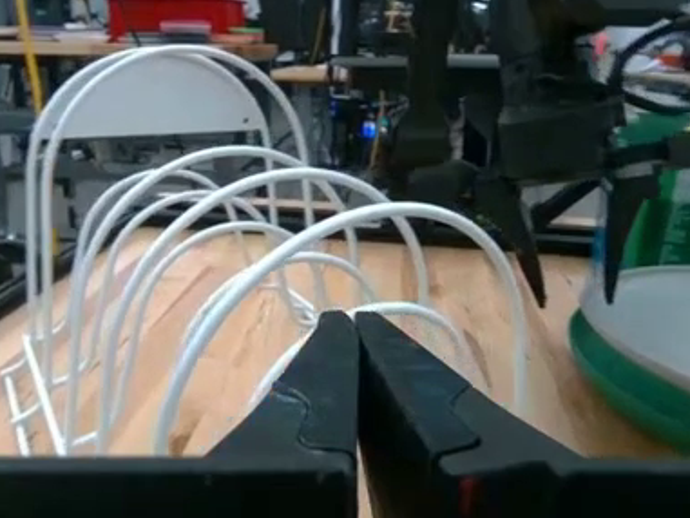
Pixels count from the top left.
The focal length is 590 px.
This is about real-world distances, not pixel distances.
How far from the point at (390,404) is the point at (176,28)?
Approximately 101.0 inches
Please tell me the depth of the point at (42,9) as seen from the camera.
Approximately 140.1 inches
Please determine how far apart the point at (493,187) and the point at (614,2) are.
Approximately 5.3 inches
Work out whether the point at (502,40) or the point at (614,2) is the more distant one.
The point at (502,40)
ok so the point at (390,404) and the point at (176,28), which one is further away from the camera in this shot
The point at (176,28)
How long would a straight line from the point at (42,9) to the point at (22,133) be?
Approximately 57.1 inches
